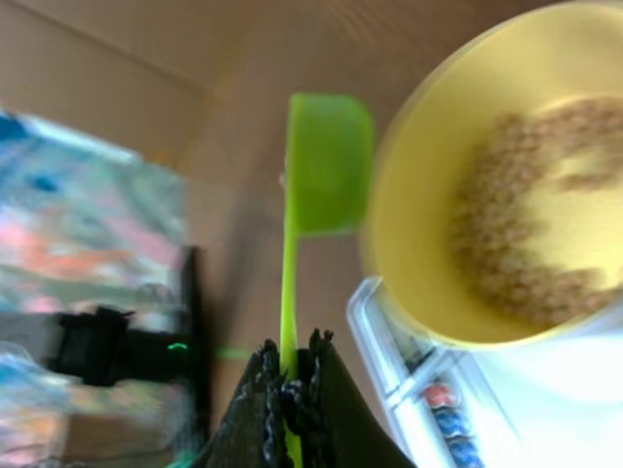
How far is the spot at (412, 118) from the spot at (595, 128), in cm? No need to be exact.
Approximately 7 cm.
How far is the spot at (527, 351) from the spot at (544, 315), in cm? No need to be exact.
Approximately 2 cm.
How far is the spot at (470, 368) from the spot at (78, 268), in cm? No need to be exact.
Approximately 113 cm.
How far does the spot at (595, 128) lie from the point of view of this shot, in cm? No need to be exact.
Approximately 16 cm.
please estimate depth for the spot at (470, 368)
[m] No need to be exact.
Approximately 0.20 m.
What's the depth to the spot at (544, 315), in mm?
Approximately 154 mm.
